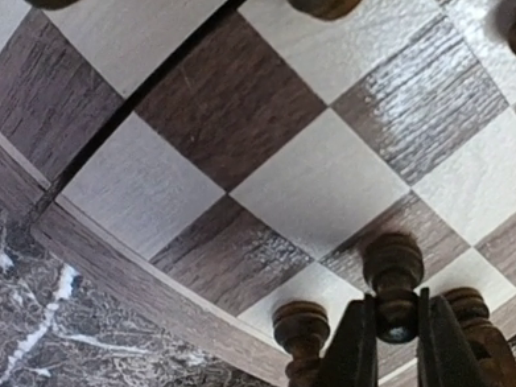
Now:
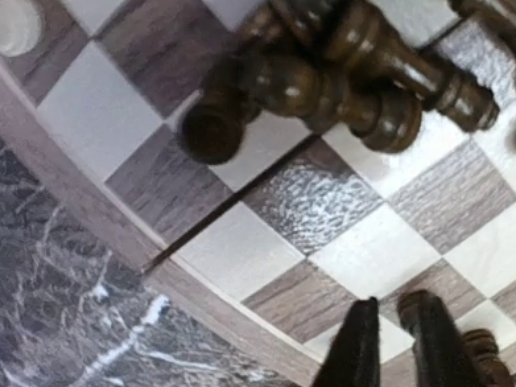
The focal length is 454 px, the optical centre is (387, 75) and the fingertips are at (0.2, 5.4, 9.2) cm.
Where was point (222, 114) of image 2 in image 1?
out of view
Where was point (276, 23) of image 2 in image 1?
out of view
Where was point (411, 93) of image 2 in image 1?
out of view
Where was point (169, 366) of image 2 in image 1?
[95, 351]
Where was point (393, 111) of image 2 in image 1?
out of view
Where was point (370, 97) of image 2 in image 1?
out of view
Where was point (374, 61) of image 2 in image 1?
out of view
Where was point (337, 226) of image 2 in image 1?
[265, 145]
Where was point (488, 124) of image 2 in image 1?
out of view
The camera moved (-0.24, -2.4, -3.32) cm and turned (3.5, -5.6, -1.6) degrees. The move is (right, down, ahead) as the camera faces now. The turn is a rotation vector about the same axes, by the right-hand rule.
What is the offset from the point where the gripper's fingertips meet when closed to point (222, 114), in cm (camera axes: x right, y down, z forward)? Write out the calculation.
Same point in image 1: out of view, so can't triangulate
Depth ≈ 8.2 cm
Right of the camera = (x − centre x) × depth ÷ focal length = (222 − 387) × 8.2 ÷ 454 = -3.0 cm
Down from the camera = (y − centre y) × depth ÷ focal length = (114 − 75) × 8.2 ÷ 454 = 0.7 cm
From the fingertips = (right, down, depth) − fingertips = (-3.0, 0.7, 8.2) − (0.2, 5.4, 9.2) = (-3.2, -4.7, -1.0) cm
Between the fingers? no
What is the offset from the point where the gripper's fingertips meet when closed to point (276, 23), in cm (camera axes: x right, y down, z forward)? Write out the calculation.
Same point in image 1: out of view, so can't triangulate
Depth ≈ 9.5 cm
Right of the camera = (x − centre x) × depth ÷ focal length = (276 − 387) × 9.5 ÷ 454 = -2.3 cm
Down from the camera = (y − centre y) × depth ÷ focal length = (23 − 75) × 9.5 ÷ 454 = -1.1 cm
From the fingertips = (right, down, depth) − fingertips = (-2.3, -1.1, 9.5) − (0.2, 5.4, 9.2) = (-2.5, -6.5, 0.3) cm
Between the fingers? no
